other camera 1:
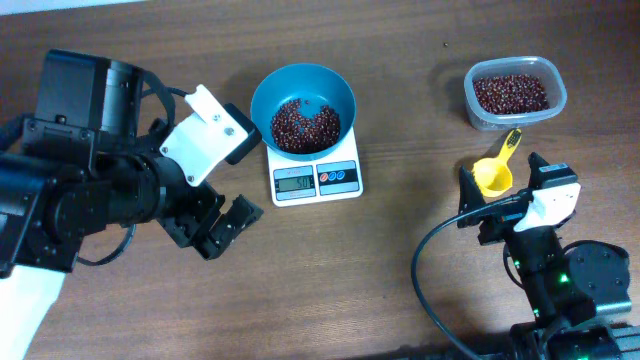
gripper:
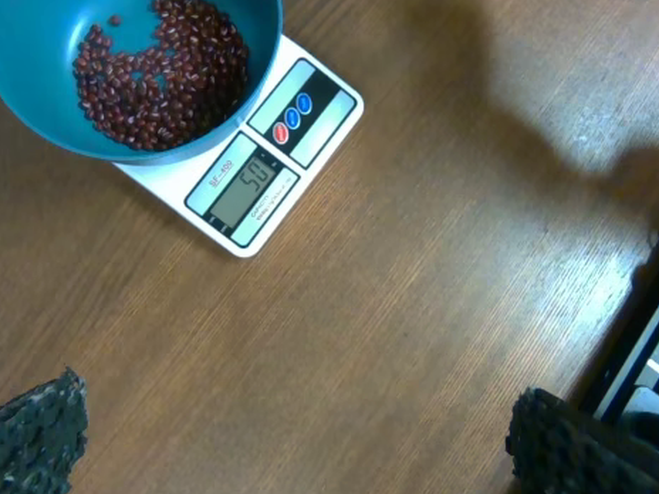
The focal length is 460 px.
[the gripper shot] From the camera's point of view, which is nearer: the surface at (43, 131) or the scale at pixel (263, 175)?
The surface at (43, 131).
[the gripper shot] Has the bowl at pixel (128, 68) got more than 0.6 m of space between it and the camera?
No.
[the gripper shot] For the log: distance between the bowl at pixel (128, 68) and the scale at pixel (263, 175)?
0.117 m.
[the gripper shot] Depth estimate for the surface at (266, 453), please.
0.320 m.
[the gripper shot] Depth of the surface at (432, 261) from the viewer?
0.352 m.
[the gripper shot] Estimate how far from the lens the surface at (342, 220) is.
0.350 m.
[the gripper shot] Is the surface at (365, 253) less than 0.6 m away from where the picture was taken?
Yes.
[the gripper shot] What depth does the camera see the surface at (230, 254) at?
0.337 m.
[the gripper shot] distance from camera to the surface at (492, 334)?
0.349 m.
